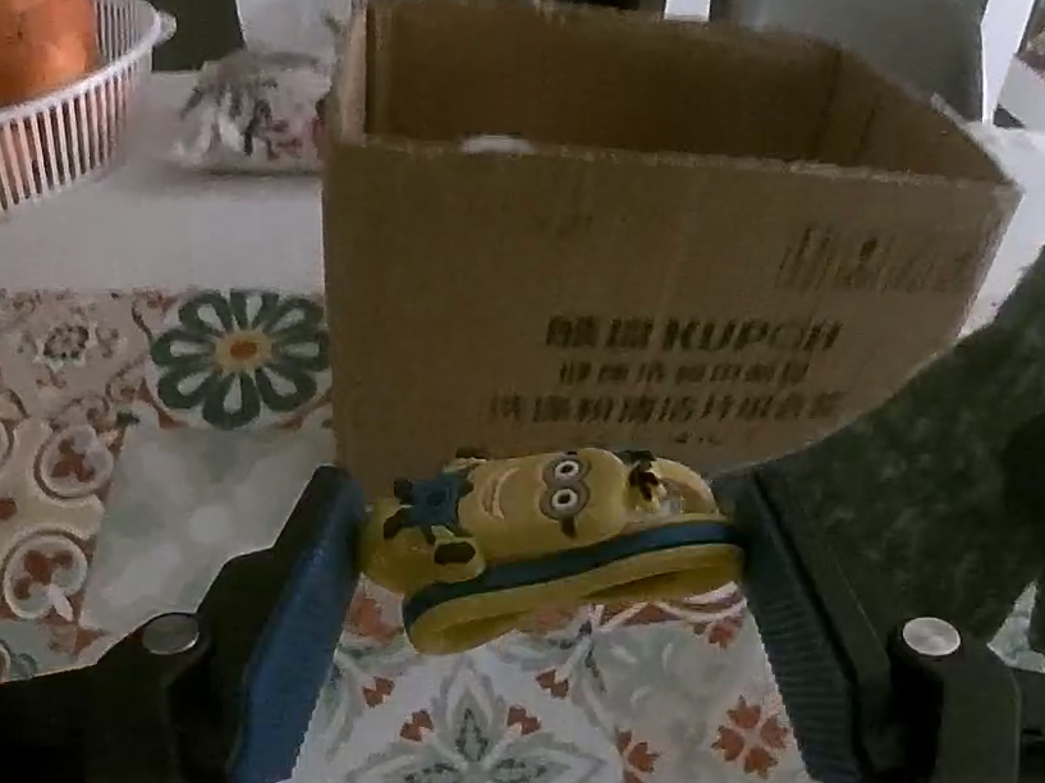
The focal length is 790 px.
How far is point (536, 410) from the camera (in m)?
0.264
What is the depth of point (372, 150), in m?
0.200
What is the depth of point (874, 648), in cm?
7.3
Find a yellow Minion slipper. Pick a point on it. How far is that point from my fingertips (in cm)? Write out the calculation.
Where the fingertips would meet: pixel (547, 490), depth ≈ 13.1 cm
Yellow Minion slipper: pixel (546, 530), depth ≈ 10.3 cm
Ahead = object depth − fingertip depth = 10.3 − 13.1 = -2.8 cm
Right of the fingertips ≈ 0.0 cm
Down from the fingertips ≈ -0.2 cm
Total distance = √(ahead² + right² + down²) = √((-2.8)² + 0.0² + (-0.2)²) = 2.8 cm
